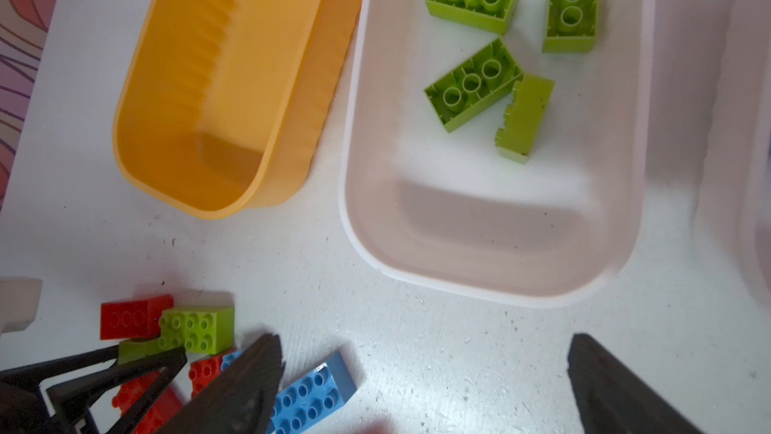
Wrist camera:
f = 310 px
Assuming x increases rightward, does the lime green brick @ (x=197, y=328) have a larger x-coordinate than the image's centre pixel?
no
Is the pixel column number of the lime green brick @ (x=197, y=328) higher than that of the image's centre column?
no
